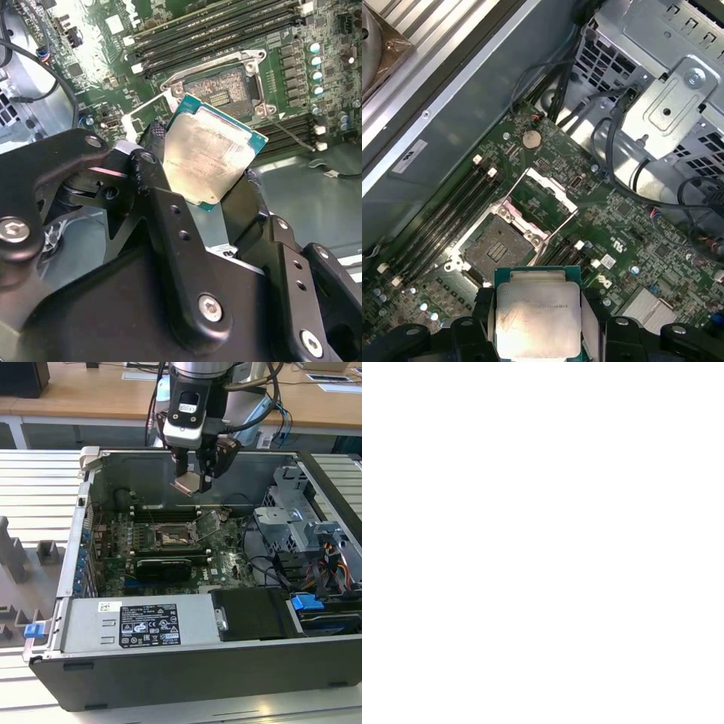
- ok so point 688,175 and point 576,294, which one is further away from the camera in this shot
= point 688,175
- Tell me the distance from the camera to the cpu cover seen at 543,195. [centimeters] Roughly is fine.
= 32
- Depth of point 409,337 from the viewer in centimeters? Roughly is fine.
= 10
- In this picture, how far from the camera is point 362,191 in centimeters? Roughly is fine.
= 17
- Camera-to-point 378,269 range in centimeters? Roughly is fine.
= 29
